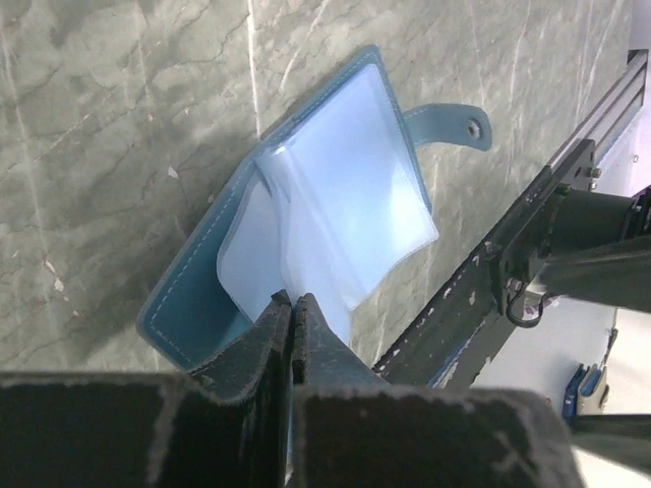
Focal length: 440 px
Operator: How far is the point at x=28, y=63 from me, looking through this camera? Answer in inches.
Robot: 4.4
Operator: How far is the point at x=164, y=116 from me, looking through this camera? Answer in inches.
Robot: 5.5
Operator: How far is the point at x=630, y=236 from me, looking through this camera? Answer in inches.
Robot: 13.3
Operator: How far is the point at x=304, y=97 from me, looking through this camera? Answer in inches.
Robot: 7.1
